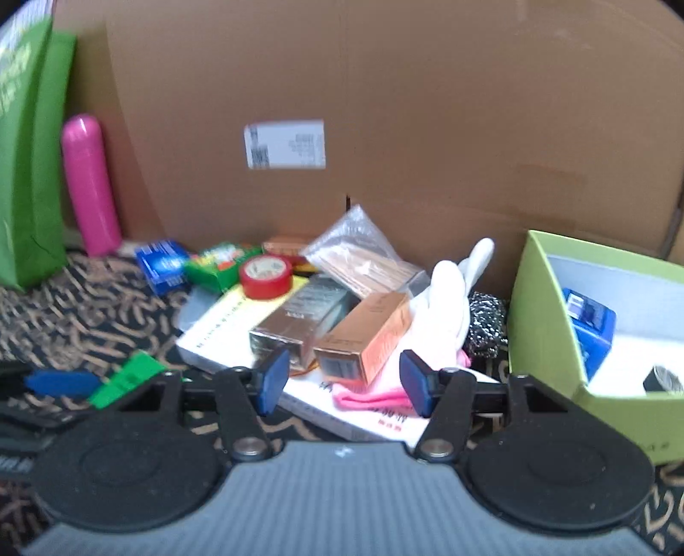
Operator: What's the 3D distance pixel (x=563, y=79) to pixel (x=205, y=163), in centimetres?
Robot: 39.1
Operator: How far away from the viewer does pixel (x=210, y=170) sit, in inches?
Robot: 13.2
